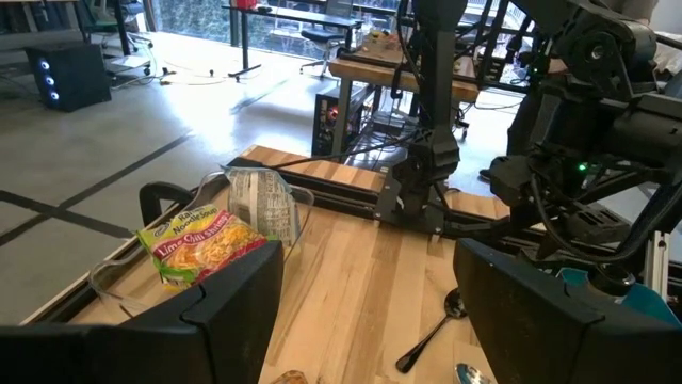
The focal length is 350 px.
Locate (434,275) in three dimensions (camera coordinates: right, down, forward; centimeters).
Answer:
(14.3, 12.6, 54.0)

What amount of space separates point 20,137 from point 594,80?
11.313 feet

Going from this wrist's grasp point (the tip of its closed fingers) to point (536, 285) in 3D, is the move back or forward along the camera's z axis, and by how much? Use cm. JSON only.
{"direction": "back", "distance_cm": 3.6}

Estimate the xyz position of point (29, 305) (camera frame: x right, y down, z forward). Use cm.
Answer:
(-125.6, 44.1, 136.8)

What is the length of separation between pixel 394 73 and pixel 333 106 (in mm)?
846

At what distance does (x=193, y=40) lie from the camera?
5.03 meters

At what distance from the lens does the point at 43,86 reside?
291.7 centimetres

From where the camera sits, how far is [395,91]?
1.79 m

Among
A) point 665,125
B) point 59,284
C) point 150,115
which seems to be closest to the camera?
point 665,125

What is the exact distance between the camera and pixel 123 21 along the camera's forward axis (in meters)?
4.11

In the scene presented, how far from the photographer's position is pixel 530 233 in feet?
2.06

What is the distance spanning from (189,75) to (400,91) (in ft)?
11.49

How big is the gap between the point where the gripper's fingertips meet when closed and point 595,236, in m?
0.36

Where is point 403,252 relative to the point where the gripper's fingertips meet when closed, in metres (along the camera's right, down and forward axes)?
(0.091, 0.076, 0.471)

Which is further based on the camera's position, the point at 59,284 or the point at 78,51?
the point at 78,51

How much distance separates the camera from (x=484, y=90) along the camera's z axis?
1.83 meters

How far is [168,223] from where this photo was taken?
421 mm

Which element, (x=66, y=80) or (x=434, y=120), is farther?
(x=66, y=80)

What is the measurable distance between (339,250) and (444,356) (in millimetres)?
224

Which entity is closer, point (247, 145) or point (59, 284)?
point (59, 284)

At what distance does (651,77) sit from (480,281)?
0.41m

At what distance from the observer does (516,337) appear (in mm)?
76

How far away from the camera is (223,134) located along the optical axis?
2935mm

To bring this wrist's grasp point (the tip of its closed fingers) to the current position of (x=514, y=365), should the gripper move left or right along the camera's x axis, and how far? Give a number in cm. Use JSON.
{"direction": "right", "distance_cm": 2.9}

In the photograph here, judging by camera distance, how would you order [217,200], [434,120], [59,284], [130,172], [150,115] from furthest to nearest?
[150,115] → [130,172] → [59,284] → [217,200] → [434,120]

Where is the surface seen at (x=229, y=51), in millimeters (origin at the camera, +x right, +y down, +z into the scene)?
(-1622, -2054, 4913)

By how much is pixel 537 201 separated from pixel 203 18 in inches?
219.07
